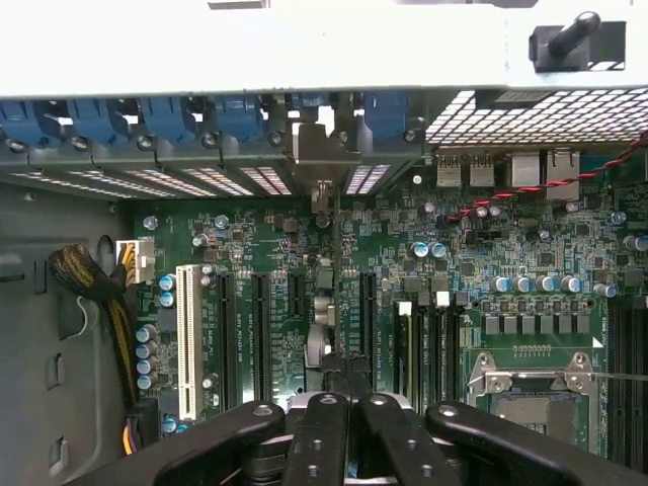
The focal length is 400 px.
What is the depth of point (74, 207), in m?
0.188
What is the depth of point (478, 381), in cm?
22.9
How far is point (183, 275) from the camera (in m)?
0.219
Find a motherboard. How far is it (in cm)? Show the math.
Location: (489, 309)
Edge pixels: (138, 292), (621, 315)
Size in the image = sqrt((621 - 138)^2 + (315 - 292)^2) = 484 px
Physical size ≈ 28.0 cm
Distance = focal length * physical size / size in the image = 400 * 28.0 / 484 = 23.1 cm
